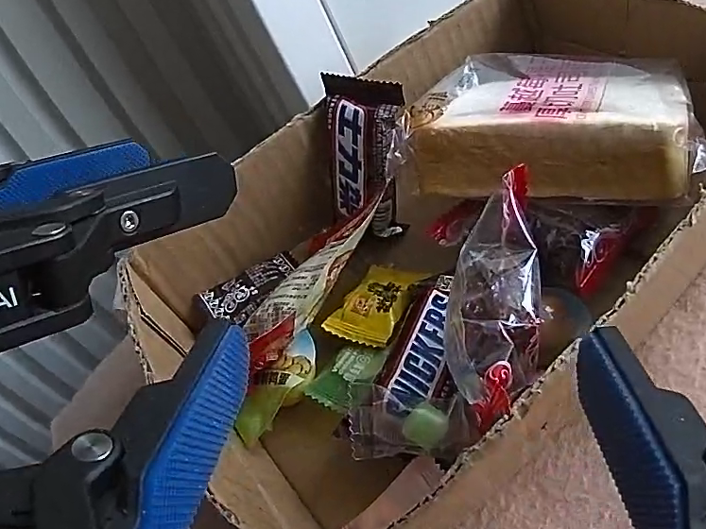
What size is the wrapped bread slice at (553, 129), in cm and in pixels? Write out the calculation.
Actual size ≈ 11.3 cm
Edges: (402, 138), (699, 122)
Size in pixels = √((699 − 402)² + (138 − 122)²) = 297 px
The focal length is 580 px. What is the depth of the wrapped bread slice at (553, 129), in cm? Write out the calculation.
Distance from the camera = focal length × actual size / size in pixels = 580 × 11.3 / 297 = 22.1 cm
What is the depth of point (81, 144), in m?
0.36
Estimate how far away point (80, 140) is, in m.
0.36
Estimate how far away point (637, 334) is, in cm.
17.7
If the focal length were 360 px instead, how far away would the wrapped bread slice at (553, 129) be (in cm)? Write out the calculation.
Distance from the camera = focal length × actual size / size in pixels = 360 × 11.3 / 297 = 13.7 cm
